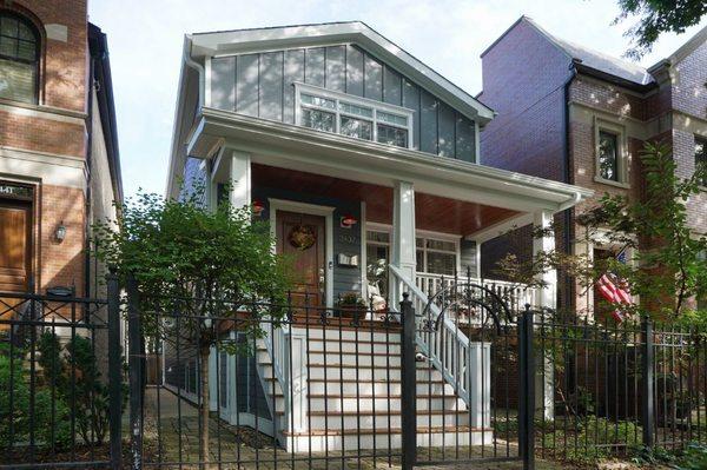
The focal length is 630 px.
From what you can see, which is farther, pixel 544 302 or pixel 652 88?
pixel 652 88

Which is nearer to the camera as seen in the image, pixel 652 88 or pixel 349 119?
pixel 349 119

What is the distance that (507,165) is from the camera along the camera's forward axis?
52.1 ft

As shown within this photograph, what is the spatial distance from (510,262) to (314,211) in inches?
145

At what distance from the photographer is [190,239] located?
18.4 ft

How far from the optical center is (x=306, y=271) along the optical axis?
1159cm

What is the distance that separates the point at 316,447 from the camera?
665 cm

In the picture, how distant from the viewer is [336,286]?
11828 millimetres

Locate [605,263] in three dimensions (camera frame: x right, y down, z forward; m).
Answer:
(3.68, 0.41, 9.16)

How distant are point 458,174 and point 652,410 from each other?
15.7 ft

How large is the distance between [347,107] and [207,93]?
2730 millimetres

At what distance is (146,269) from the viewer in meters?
5.48

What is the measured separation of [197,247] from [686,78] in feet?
45.4

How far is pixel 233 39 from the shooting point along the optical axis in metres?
10.8

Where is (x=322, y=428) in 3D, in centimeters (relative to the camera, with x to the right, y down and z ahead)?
(-34, 213, 693)

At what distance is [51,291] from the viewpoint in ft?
28.6

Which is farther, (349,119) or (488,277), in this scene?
(488,277)

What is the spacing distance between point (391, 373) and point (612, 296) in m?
4.51

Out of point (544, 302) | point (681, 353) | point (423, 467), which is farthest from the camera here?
point (544, 302)

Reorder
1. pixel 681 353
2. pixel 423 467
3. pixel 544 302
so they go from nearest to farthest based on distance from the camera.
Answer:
pixel 423 467
pixel 681 353
pixel 544 302

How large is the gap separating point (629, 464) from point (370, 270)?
661 centimetres

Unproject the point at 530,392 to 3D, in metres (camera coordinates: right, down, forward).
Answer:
(1.70, 1.52, 6.02)

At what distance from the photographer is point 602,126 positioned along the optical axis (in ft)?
47.0
